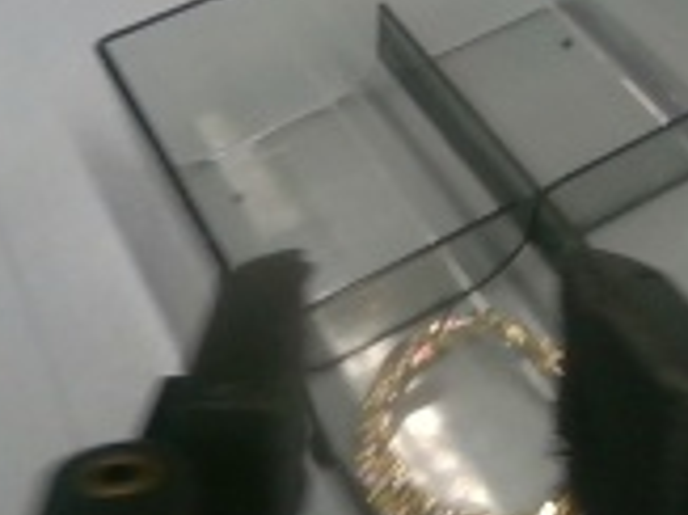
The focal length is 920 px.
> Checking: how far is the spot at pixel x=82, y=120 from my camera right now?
22.1 centimetres.
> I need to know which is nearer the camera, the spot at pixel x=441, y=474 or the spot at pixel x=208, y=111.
The spot at pixel x=441, y=474.
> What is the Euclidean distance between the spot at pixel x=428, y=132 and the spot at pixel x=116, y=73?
7.6 centimetres.
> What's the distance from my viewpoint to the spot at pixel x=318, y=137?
21.2 centimetres.
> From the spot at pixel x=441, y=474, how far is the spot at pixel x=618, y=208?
7.0 centimetres.
